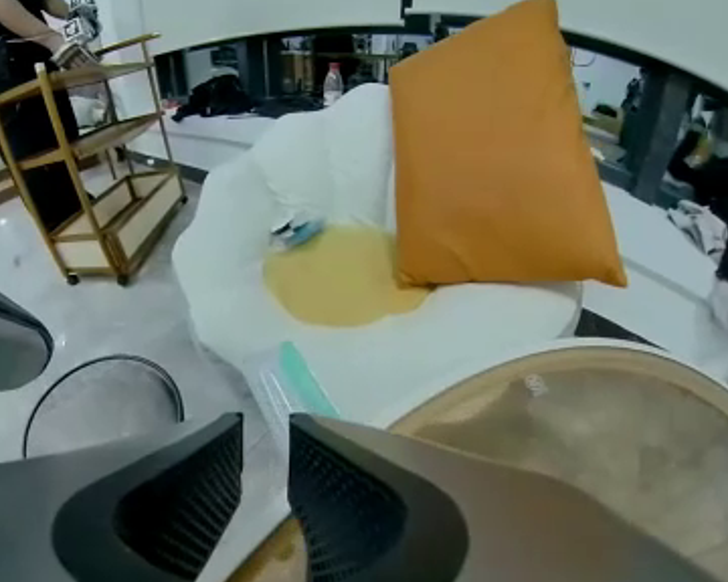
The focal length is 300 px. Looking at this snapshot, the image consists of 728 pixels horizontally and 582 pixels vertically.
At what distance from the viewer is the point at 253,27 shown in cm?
99.1

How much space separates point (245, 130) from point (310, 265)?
2.884 feet

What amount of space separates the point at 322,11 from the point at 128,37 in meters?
1.48

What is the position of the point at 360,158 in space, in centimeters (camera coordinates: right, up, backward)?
(0.3, 33.3, -74.5)

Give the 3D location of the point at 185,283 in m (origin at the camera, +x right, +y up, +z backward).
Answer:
(-0.385, 0.011, -0.587)

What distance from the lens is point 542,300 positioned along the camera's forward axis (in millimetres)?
498

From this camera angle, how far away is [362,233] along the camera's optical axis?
0.76 meters

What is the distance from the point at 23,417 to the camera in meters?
0.40

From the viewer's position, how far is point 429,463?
0.08 metres

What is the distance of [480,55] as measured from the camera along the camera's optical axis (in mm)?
481

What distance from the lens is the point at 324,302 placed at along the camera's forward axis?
0.60 meters

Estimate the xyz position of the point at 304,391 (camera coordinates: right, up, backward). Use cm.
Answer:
(-3.4, -6.2, -18.1)

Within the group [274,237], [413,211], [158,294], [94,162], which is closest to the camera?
[413,211]

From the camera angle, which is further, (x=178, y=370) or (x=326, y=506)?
(x=178, y=370)

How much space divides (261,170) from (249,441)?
0.66m

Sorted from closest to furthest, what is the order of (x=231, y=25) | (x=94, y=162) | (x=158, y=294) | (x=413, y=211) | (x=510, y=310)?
(x=510, y=310) < (x=413, y=211) < (x=158, y=294) < (x=231, y=25) < (x=94, y=162)

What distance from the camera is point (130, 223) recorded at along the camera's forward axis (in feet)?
2.57

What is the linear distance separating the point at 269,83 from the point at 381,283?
136.3cm

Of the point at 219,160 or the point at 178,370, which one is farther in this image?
the point at 219,160

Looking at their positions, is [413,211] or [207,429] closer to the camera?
[207,429]

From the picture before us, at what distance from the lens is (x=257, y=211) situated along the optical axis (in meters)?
0.70

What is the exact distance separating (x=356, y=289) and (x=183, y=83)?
2.15 meters

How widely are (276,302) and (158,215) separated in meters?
0.80
